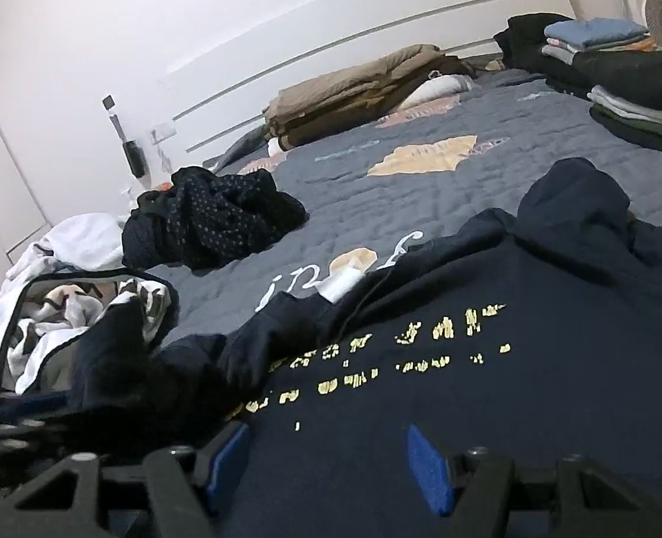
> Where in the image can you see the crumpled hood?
577,197
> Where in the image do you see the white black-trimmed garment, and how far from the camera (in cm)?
59,297, 51.8 centimetres
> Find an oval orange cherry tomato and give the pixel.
There isn't an oval orange cherry tomato in this view.
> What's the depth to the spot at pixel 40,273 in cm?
It's 104.6 centimetres away.
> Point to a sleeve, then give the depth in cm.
194,367, 30.0 centimetres
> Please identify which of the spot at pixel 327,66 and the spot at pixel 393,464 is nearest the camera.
The spot at pixel 393,464 is closest.
